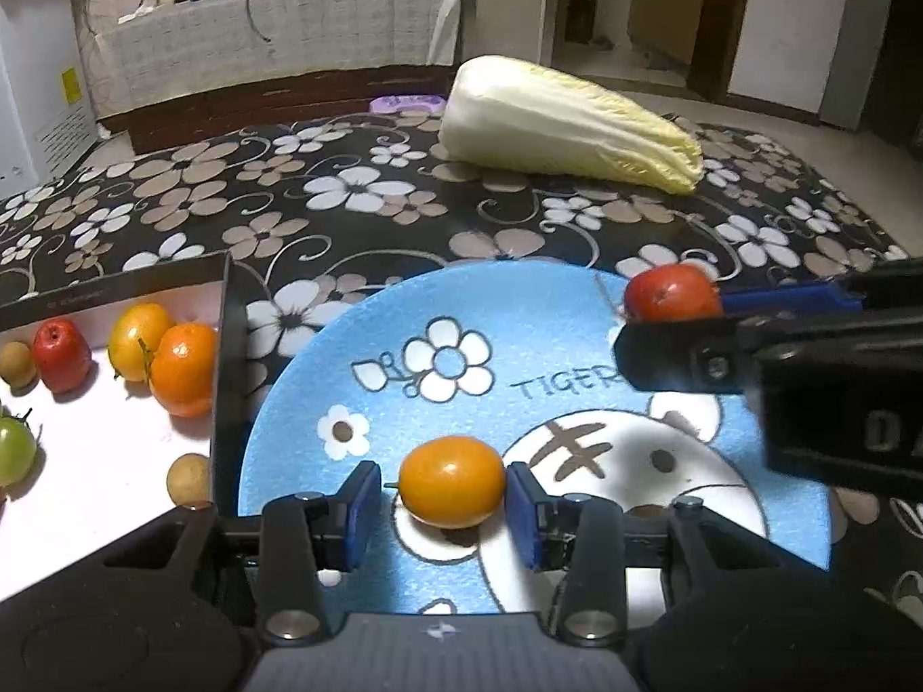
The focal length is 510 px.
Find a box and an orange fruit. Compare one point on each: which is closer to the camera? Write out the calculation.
Box: pixel (221, 337), depth ≈ 18.1 cm
Orange fruit: pixel (452, 481), depth ≈ 14.3 cm
Comparison: 14.3 < 18.1
Closer: orange fruit
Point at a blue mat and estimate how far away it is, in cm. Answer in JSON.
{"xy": [310, 419], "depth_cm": 18.1}
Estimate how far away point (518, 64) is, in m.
0.323
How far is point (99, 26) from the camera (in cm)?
136.0
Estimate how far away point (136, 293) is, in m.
0.217
